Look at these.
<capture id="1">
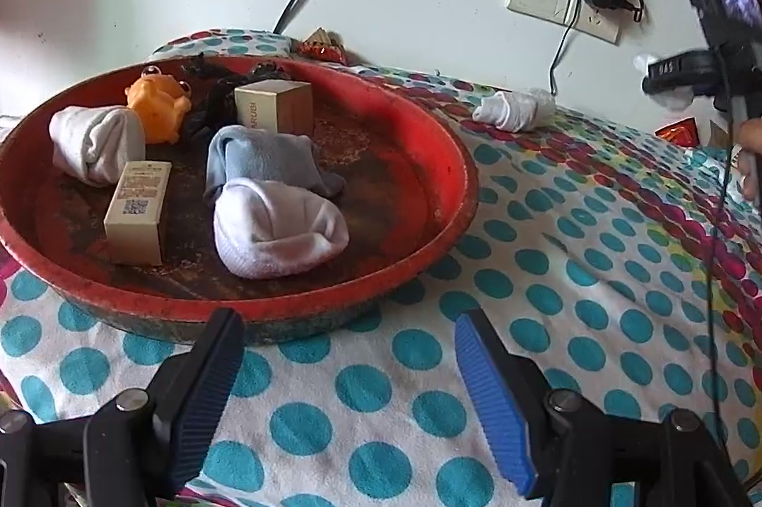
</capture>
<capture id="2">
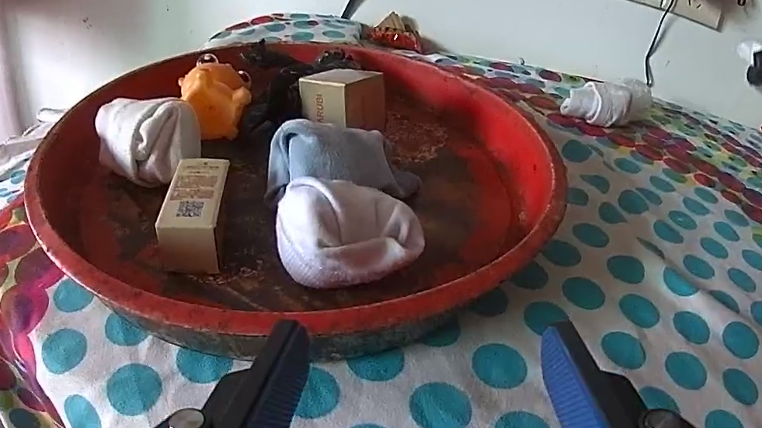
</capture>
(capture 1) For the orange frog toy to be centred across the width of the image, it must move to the right.
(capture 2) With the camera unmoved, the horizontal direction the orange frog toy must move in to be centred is right.
